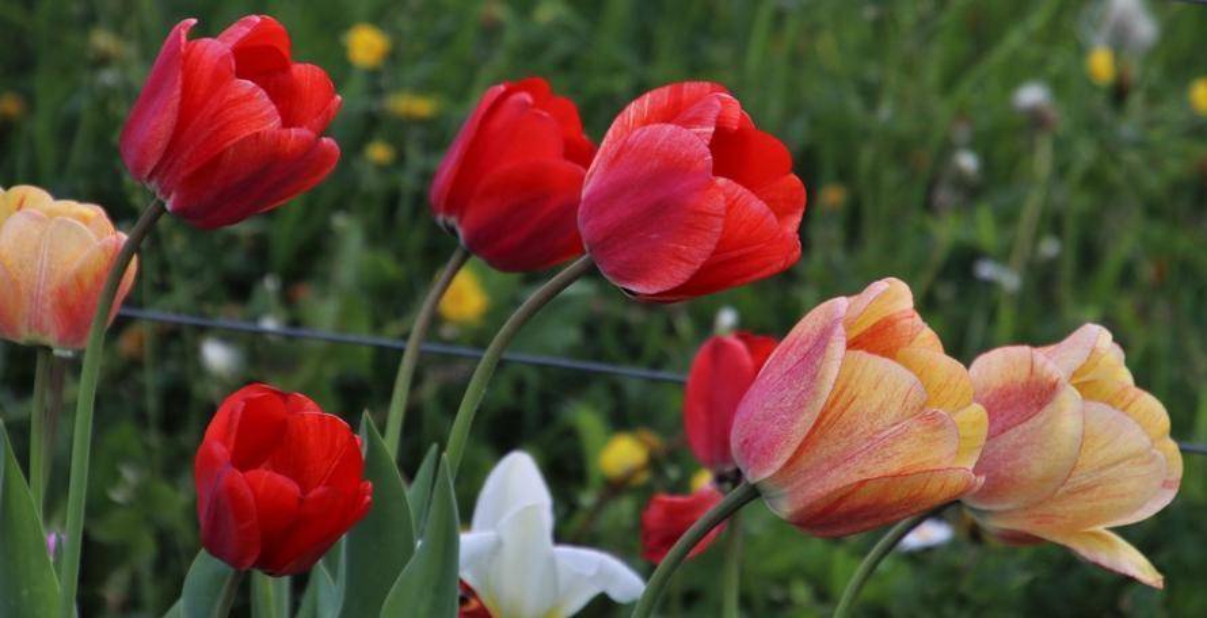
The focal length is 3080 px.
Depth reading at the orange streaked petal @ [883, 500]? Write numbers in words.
eighty-seven centimetres
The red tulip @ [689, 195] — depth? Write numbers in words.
eighty-nine centimetres
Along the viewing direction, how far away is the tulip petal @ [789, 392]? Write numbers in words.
eighty-seven centimetres
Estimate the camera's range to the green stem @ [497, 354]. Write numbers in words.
ninety-three centimetres
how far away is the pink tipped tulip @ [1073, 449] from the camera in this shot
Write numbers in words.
ninety centimetres
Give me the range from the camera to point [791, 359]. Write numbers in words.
eighty-eight centimetres
